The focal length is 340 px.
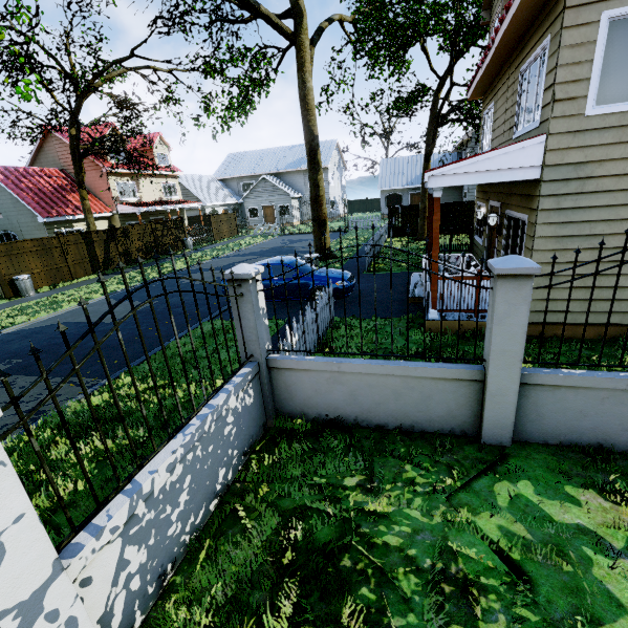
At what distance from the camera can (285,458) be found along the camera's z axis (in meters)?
4.51

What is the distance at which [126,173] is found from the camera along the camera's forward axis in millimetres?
26794

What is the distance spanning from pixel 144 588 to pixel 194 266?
768 inches

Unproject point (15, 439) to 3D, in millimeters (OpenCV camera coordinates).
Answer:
(-4941, 2086, 5647)

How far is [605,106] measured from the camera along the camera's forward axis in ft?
17.9

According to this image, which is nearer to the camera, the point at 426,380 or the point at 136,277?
the point at 426,380

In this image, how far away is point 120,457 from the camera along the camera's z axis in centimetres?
472

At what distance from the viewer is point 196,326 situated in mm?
10233

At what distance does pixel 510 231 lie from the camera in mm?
8289

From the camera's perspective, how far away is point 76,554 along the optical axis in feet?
7.66

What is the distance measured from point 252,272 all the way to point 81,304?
7.35 ft

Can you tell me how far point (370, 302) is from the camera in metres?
10.5

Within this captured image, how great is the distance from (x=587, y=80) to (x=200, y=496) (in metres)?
8.31

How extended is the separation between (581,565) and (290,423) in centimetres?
354

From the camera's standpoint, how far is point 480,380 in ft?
13.5

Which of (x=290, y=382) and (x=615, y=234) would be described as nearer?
(x=290, y=382)

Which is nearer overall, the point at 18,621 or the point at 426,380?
the point at 18,621

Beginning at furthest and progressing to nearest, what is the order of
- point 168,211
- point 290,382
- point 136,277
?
point 168,211, point 136,277, point 290,382

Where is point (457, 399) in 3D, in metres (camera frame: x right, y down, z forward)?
(1.87, 1.12, 4.31)

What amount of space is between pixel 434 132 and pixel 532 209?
14.4 metres

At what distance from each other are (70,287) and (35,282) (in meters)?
1.62

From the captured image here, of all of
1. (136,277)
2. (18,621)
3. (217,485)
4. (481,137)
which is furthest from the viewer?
(136,277)

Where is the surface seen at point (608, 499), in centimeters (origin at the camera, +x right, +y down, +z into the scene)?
(304, 192, 336)
